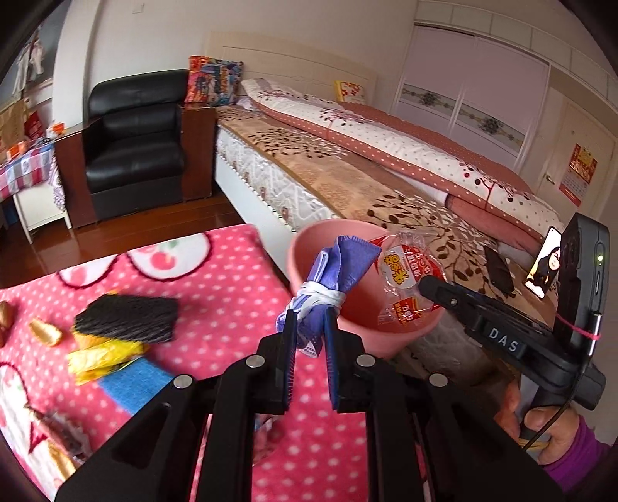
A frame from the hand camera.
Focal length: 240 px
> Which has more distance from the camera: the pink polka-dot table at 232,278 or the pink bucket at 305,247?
the pink bucket
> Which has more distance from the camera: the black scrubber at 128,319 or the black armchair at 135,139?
the black armchair
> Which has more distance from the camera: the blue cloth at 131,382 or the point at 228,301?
the point at 228,301
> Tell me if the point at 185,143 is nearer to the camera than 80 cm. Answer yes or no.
no
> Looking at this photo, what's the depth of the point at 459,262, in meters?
~0.39 m
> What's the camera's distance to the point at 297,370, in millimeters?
~206 mm
